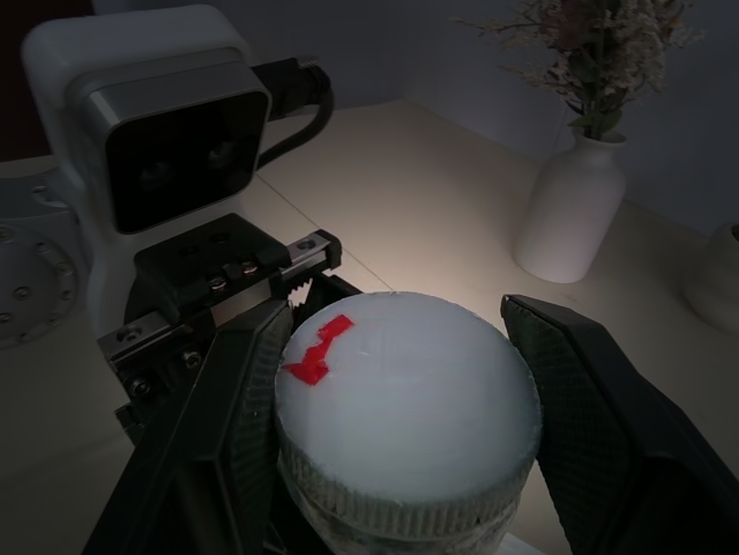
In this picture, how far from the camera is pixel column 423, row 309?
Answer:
Close to 98 mm.
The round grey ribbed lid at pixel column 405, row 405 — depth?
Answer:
78 mm.
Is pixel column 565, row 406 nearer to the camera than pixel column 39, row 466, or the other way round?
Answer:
Pixel column 565, row 406 is closer.
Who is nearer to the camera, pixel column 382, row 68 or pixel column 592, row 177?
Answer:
Should be pixel column 592, row 177.
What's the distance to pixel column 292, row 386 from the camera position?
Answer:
Around 81 mm.
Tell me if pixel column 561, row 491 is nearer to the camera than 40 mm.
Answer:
no
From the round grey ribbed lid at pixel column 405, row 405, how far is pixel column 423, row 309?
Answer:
Straight line: 26 mm.
